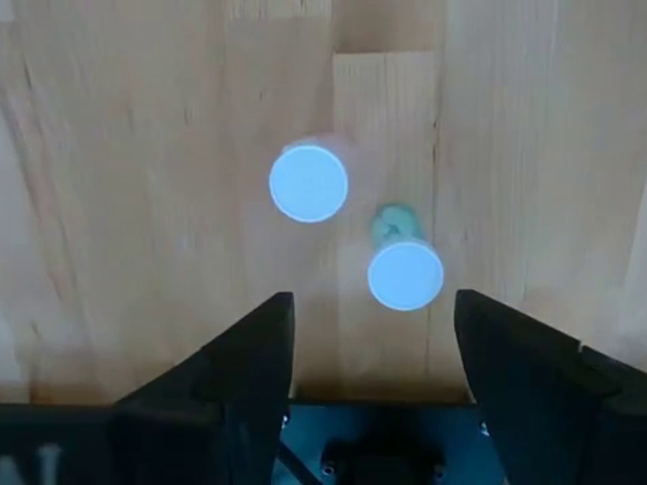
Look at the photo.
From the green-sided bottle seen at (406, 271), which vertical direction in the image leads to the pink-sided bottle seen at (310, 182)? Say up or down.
up
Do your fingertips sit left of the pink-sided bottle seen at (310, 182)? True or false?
false
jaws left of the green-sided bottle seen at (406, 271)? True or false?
true
